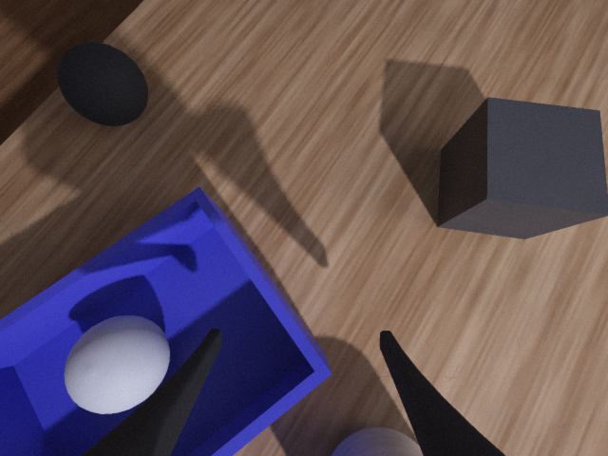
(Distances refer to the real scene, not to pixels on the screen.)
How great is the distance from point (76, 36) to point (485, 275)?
530 mm

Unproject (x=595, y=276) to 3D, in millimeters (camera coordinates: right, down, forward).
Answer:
(158, 27, 163)

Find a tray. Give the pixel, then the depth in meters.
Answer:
(185, 303), 0.159 meters

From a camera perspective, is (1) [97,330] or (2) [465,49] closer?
(1) [97,330]

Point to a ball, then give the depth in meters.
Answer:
[117,364], 0.117 meters

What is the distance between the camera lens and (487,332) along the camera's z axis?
0.514ft

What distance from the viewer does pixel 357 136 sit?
0.605 feet

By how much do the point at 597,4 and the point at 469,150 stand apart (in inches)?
7.09

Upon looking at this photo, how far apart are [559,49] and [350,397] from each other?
0.254m

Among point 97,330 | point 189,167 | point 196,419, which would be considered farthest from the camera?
point 189,167

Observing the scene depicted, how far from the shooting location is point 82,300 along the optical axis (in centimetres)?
14.2

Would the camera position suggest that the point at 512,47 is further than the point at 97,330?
Yes

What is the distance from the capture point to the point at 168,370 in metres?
0.151

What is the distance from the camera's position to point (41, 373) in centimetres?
15.2

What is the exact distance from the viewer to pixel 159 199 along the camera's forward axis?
176 millimetres

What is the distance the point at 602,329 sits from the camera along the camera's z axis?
156 mm

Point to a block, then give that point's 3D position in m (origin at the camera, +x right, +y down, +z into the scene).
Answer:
[522, 170], at (0.092, -0.024, 0.126)

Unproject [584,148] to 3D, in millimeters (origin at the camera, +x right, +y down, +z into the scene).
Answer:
(120, -34, 128)

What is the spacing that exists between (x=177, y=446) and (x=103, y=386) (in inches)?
2.17

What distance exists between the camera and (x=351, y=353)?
0.508 ft
